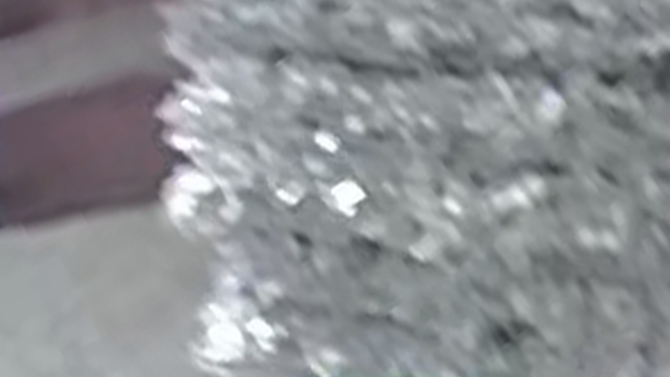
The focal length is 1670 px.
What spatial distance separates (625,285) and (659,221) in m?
0.066

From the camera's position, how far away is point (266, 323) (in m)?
1.619

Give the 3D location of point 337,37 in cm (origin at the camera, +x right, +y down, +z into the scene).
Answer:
(0.2, -13.8, 152.5)

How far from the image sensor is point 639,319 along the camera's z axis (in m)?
1.524

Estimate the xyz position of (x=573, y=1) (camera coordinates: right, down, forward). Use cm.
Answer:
(20.0, -15.7, 139.5)

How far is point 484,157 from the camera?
1477 millimetres

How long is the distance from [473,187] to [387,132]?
0.305ft

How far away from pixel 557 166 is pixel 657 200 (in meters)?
0.093

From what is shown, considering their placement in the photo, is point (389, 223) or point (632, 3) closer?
point (632, 3)

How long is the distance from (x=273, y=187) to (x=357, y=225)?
8.6 centimetres

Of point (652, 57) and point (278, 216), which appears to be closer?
point (652, 57)

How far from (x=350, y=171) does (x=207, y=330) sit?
25.1 centimetres

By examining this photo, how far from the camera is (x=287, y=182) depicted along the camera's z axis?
1517 mm

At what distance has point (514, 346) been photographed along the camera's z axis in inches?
61.06

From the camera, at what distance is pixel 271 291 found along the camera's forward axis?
1.595 meters

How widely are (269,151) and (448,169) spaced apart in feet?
0.546

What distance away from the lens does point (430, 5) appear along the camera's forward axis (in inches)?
58.74

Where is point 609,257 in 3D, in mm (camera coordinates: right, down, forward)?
(242, 61, 1464)

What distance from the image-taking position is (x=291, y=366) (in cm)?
163.5

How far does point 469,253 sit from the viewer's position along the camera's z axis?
59.10 inches

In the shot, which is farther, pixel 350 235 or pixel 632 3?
pixel 350 235
